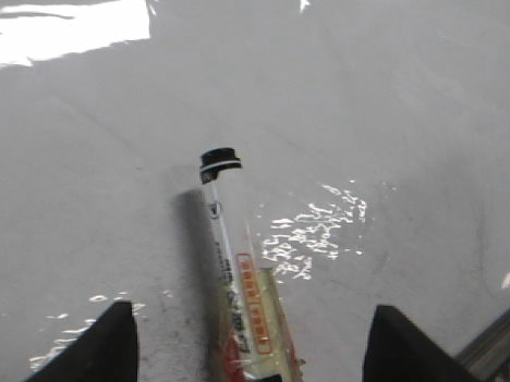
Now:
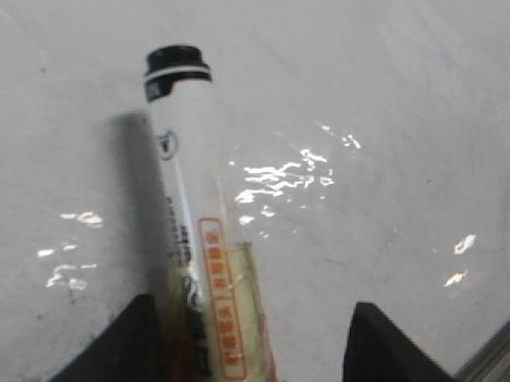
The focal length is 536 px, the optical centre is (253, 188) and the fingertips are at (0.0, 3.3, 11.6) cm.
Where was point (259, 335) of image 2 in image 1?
[279, 326]
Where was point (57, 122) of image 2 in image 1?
[148, 199]
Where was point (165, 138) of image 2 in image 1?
[214, 206]
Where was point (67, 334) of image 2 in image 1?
[161, 331]
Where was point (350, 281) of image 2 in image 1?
[351, 295]
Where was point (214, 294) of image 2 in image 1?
[248, 301]
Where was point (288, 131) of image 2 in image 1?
[297, 191]
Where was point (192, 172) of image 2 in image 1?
[231, 225]
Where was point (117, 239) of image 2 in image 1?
[187, 271]
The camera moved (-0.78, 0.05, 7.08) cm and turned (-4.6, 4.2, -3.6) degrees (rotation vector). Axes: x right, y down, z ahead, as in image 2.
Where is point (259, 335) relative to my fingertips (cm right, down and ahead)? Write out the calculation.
In image 1: (279, 326)
Lens distortion: small
Without the rotation = (279, 326) rotated by (4.6, -4.2, 3.6) degrees = (232, 281)
Shift in y = 281 - 335 = -54 px
Pixels from centre = 281 - 188 = 93 px
Depth = (focal length · move down - pixels from centre · move ahead) / shift = (536 · 0.05 - 93 · 7.08) / (-54) = (26.8 - 658.44) / (-54) = -631.64 / (-54) = 11.7 cm
Right of the camera = (x - centre x) · depth / focal length = (259 - 253) · 11.7 / 536 = 0.1 cm
Down from the camera = (y - centre y) · depth / focal length = (335 - 188) · 11.7 / 536 = 3.2 cm
Offset = (right, down, depth) - fingertips = (0.1, 3.2, 11.7) - (0.0, 3.3, 11.6) = (0.1, -0.1, 0.1) cm
If I closed now, would that point be between the fingertips? yes
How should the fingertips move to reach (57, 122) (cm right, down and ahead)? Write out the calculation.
In image 1: (148, 199)
Lens distortion: small
Without the rotation = (148, 199) rotated by (4.6, -4.2, 3.6) degrees = (107, 148)
Shift in x = 107 - 57 = 50 px
Pixels from centre = 107 - 253 = -146 px
Depth = (focal length · move right - pixels from centre · move ahead) / shift = (536 · (-0.78) - (-146) · 7.08) / 50 = (-418.08 - (-1033.68)) / 50 = 615.6 / 50 = 12.3 cm
Right of the camera = (x - centre x) · depth / focal length = (57 - 253) · 12.3 / 536 = -4.5 cm
Down from the camera = (y - centre y) · depth / focal length = (122 - 188) · 12.3 / 536 = -1.5 cm
Offset = (right, down, depth) - fingertips = (-4.5, -1.5, 12.3) - (0.0, 3.3, 11.6) = (-4.5, -4.8, 0.7) cm
If I closed now, would that point be between the fingertips? no
